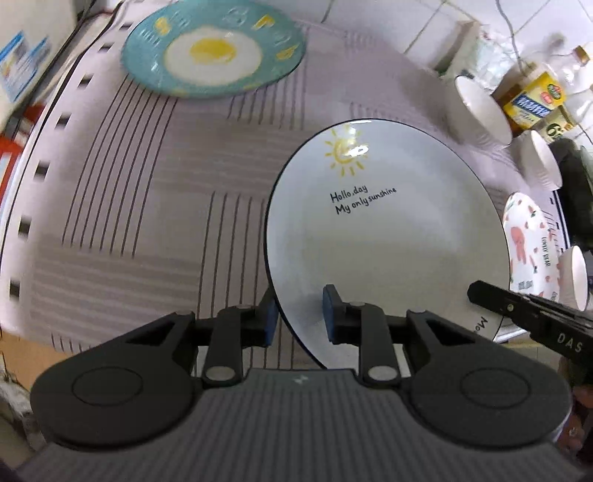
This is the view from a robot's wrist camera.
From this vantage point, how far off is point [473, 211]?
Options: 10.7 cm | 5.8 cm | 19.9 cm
19.9 cm

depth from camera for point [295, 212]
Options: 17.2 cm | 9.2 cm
17.2 cm

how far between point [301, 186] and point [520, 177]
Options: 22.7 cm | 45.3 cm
45.3 cm

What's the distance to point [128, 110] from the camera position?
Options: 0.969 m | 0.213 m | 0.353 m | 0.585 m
0.213 m

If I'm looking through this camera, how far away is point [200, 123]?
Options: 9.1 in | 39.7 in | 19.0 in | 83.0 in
9.1 in

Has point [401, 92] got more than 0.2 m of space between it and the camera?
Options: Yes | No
Yes

